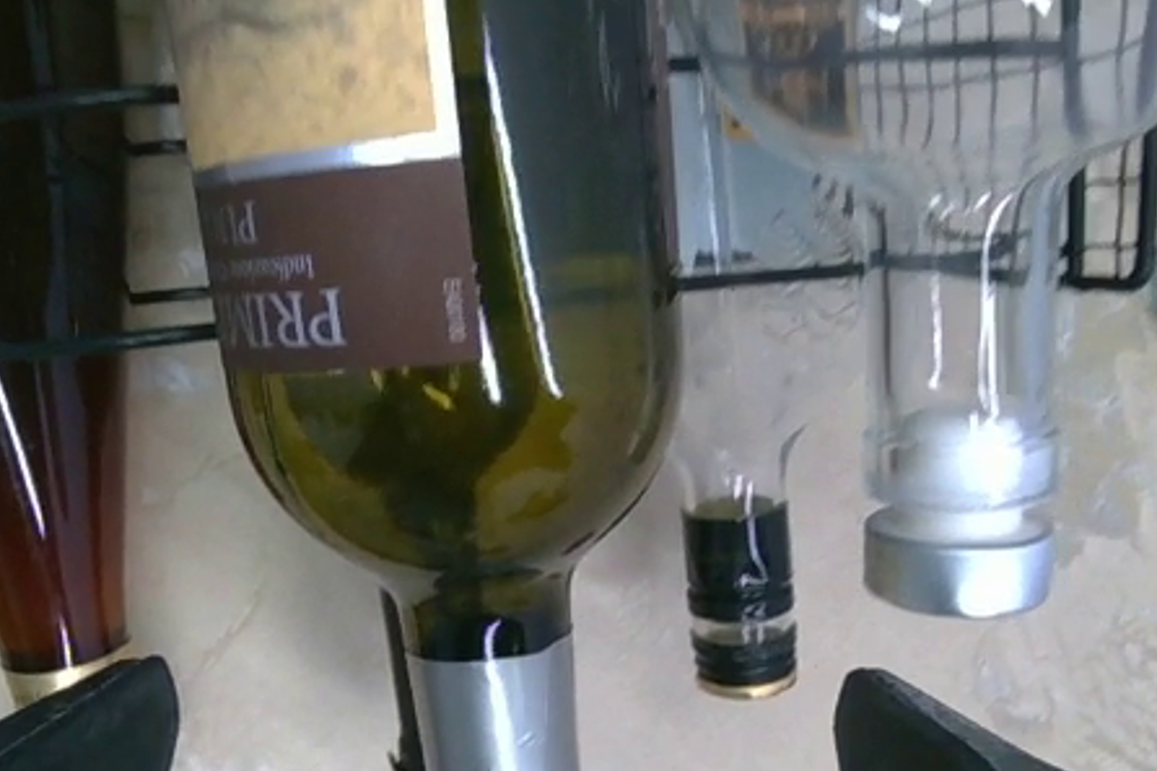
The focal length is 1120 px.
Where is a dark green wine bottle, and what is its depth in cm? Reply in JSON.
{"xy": [411, 29], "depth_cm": 13.9}
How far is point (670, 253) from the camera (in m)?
0.17
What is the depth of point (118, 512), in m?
0.27
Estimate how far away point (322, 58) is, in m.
0.14
